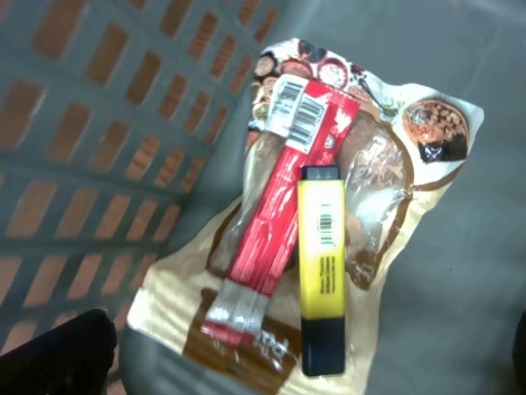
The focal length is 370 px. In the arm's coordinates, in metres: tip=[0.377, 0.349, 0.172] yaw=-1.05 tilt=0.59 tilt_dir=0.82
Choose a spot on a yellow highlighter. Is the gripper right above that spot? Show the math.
Yellow highlighter: at (321, 199)
Going straight down, the gripper lands at: (340, 285)
Error right in the image ≈ -0.009 m
Error up in the image ≈ 0.046 m
Image right, in the arm's axes = (cos(yaw), sin(yaw)) = (cos(-1.05), sin(-1.05)) = (0.498, -0.867)
Image up, in the arm's axes = (-sin(yaw), cos(yaw)) = (0.867, 0.498)
Move = error right · image right + error up · image up = -0.009 · (0.498, -0.867) + 0.046 · (0.867, 0.498) = (0.035, 0.031) m
Target = tip + move = (0.377, 0.349) + (0.035, 0.031) = (0.412, 0.380) m
Length of the move = √(0.035² + 0.031²) = 0.047 m
Lined up (within 0.02 m)? 0.047 ≥ 0.02, so no
